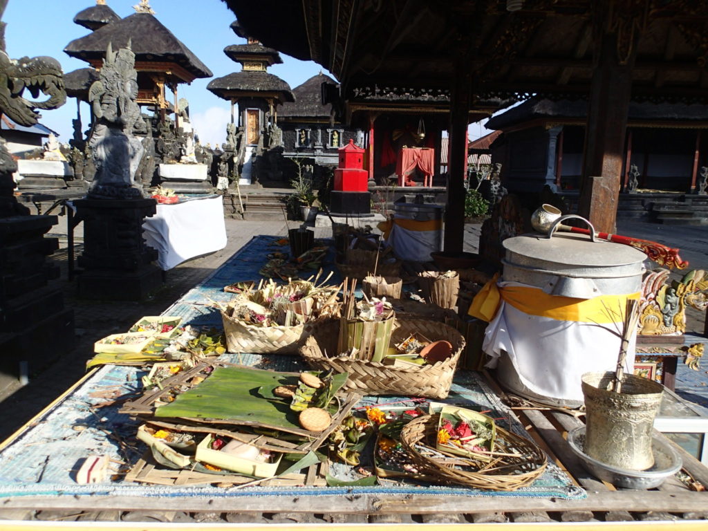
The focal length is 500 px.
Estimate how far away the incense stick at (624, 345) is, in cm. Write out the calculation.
Edges: (634, 299), (617, 393)
Real span ≈ 40.1 cm
Span in the image = √((634 − 617)² + (393 − 299)²) = 96 px
Distance = focal length × real span / span in the image = 500 × 40.1 / 96 = 208.9 cm
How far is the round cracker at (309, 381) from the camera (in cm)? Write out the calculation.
Edges: (299, 375), (322, 385)
Real span ≈ 12.5 cm
Span in the image = √((322 − 299)² + (385 − 375)²) = 25 px
Distance = focal length × real span / span in the image = 500 × 12.5 / 25 = 250.0 cm
